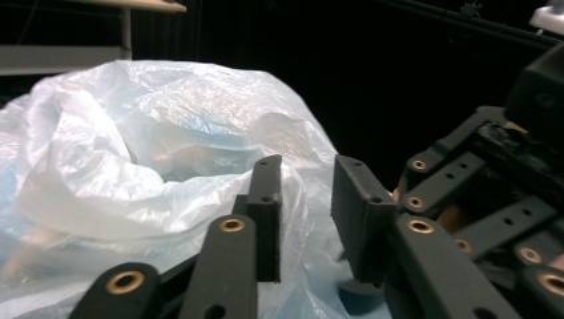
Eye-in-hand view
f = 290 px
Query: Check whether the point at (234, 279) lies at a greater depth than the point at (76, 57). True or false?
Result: False
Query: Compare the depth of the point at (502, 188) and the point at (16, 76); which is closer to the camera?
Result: The point at (502, 188)
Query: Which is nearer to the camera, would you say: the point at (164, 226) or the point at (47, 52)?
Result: The point at (164, 226)
